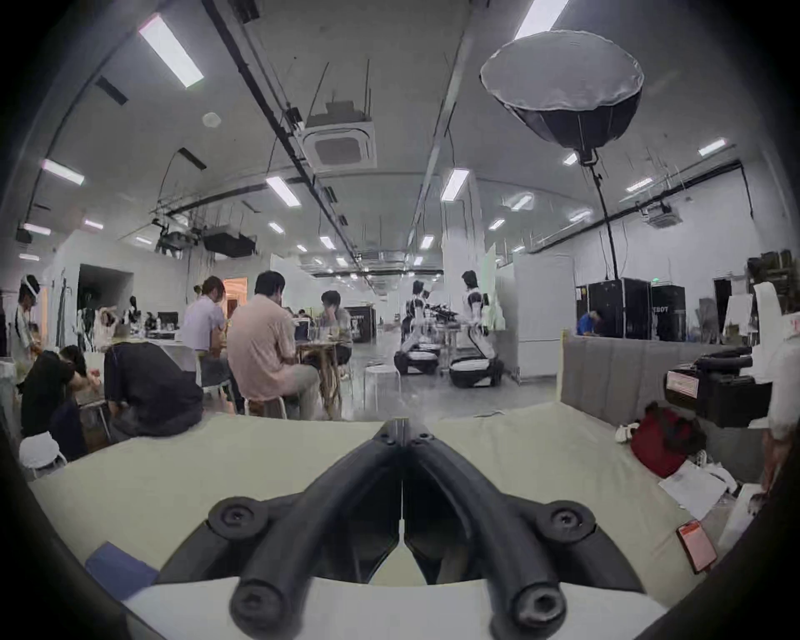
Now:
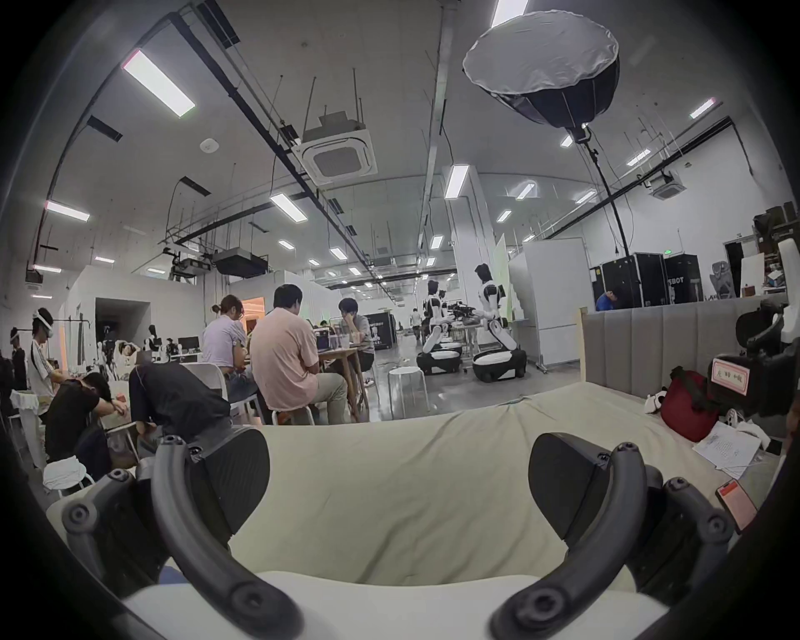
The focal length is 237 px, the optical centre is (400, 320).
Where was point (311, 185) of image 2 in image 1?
[309, 171]
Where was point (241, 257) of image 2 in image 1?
[229, 236]
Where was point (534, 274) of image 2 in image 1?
[520, 286]
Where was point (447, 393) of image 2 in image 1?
[420, 395]
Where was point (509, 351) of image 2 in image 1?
[487, 360]
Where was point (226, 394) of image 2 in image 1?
[200, 379]
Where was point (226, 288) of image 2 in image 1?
[210, 266]
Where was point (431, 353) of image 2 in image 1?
[409, 352]
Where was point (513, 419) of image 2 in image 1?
[485, 435]
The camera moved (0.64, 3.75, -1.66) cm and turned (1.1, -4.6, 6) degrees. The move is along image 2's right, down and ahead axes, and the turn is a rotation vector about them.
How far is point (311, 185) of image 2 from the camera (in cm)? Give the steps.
Match in image 1: (309, 171)
Lens distortion: too large to triangulate
Estimated depth ≈ 405.6 cm
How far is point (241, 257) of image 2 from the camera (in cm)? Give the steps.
Match in image 1: (229, 236)
Lens distortion: too large to triangulate
Estimated depth ≈ 548.4 cm
